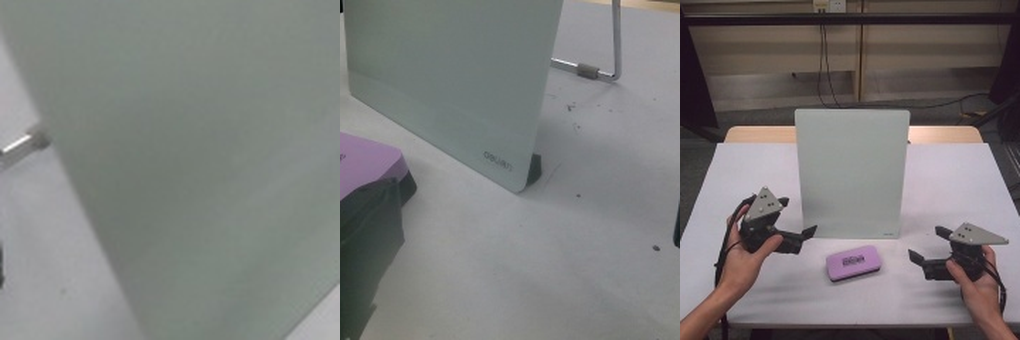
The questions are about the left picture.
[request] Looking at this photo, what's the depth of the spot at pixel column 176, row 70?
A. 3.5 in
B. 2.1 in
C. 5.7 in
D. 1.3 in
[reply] C. 5.7 in
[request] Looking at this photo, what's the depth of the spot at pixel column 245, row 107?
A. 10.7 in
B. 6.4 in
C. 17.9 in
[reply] B. 6.4 in
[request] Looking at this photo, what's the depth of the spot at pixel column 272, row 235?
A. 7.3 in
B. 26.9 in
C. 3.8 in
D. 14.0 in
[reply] A. 7.3 in
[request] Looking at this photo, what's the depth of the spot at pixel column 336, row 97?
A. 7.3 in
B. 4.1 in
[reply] A. 7.3 in
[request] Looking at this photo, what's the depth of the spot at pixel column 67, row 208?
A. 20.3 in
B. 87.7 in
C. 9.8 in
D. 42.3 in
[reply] C. 9.8 in
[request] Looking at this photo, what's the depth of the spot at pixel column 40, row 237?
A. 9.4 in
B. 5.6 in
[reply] A. 9.4 in
